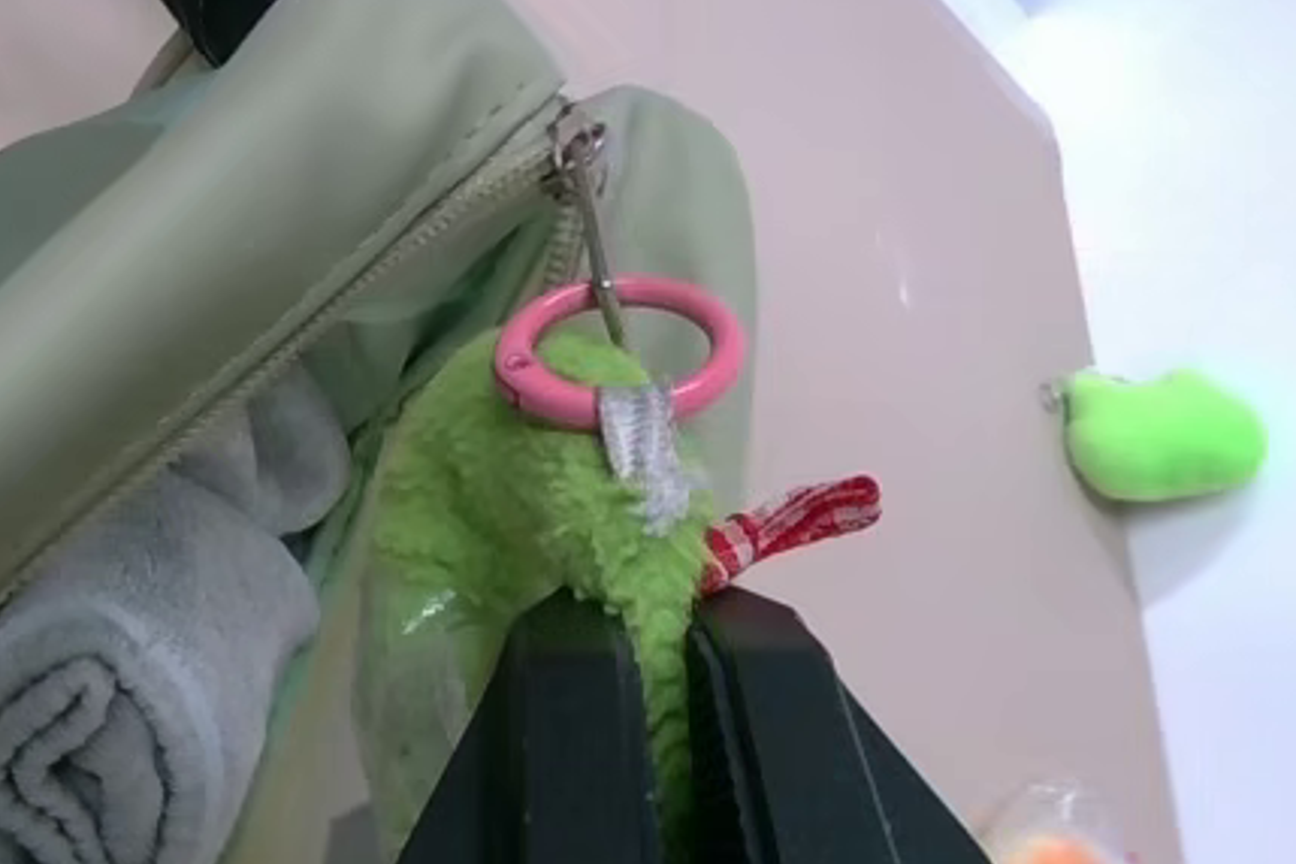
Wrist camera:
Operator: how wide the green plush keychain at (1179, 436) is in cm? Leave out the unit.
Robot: 6.4
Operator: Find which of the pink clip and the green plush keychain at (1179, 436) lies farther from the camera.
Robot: green plush keychain
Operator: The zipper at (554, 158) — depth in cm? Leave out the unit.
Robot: 10.9
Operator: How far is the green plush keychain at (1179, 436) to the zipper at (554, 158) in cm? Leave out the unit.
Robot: 60.1
